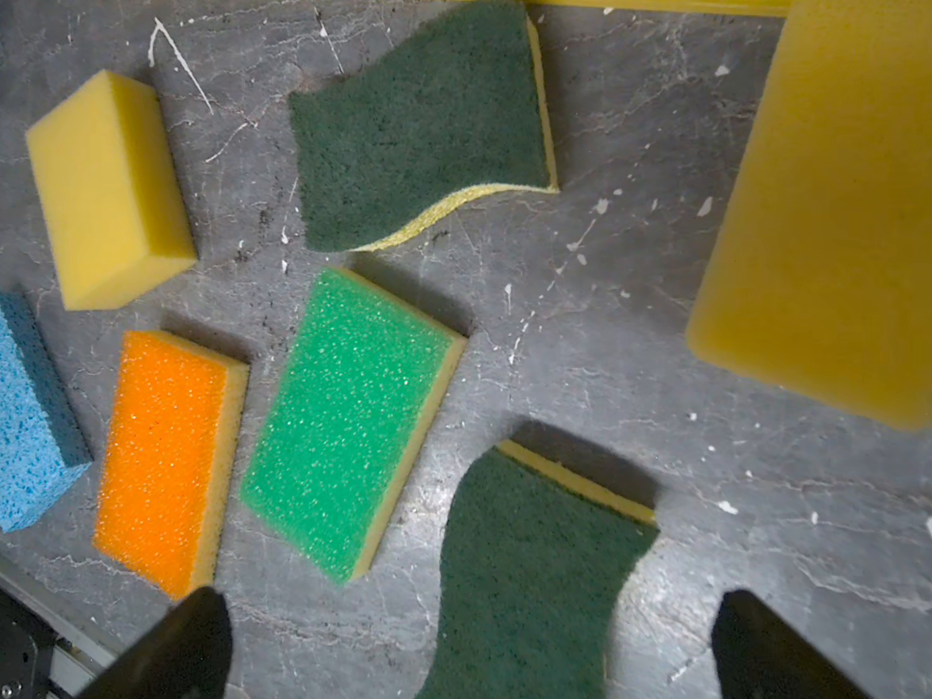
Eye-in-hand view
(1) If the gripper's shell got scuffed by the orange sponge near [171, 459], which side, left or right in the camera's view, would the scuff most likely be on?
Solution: left
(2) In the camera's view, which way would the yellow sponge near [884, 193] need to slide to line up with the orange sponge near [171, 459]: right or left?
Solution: left
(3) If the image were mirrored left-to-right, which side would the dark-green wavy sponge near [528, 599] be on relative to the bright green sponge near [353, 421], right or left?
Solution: left
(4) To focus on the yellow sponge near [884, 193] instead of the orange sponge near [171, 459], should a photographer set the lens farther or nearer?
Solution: nearer
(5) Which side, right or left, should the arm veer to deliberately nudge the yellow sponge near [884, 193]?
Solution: right
